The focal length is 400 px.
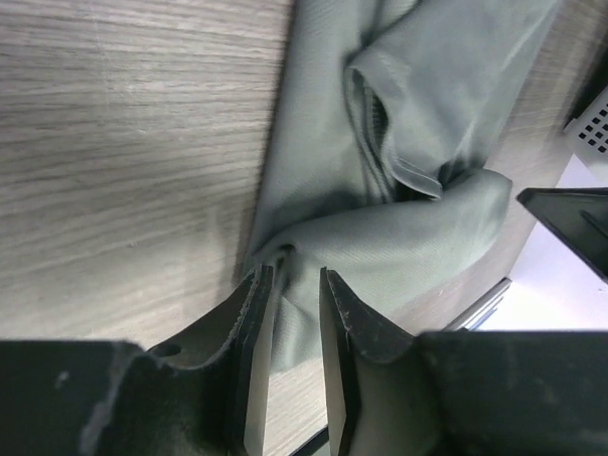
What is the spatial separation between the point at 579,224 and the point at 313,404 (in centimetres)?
25.0

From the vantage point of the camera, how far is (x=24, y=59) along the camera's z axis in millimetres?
90

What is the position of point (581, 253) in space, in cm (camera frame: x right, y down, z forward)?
(20.6, 1.9, 29.1)

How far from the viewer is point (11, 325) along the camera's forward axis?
118mm

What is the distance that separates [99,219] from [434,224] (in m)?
0.169

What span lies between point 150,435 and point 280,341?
142mm

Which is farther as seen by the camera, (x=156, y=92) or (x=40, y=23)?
(x=156, y=92)

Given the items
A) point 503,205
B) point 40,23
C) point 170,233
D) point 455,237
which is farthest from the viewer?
point 503,205

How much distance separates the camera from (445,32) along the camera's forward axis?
189 mm

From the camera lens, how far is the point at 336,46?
153 millimetres

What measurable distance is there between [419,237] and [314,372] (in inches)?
5.87

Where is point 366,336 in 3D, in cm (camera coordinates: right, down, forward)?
(1.3, 2.2, 8.0)

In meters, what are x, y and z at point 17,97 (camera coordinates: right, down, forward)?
(-0.068, -0.031, 0.093)

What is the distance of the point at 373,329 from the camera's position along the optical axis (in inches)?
3.33

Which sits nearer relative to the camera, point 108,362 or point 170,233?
point 108,362

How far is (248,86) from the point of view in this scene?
13.7 cm

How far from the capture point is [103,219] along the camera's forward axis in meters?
0.123

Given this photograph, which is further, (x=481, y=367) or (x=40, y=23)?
(x=40, y=23)

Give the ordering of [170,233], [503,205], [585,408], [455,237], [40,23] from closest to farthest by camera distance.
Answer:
[585,408]
[40,23]
[170,233]
[455,237]
[503,205]

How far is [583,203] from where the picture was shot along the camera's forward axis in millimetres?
285

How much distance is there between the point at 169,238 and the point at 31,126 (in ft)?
0.191

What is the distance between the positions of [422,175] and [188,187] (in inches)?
5.52

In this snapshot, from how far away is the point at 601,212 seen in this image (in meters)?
0.282
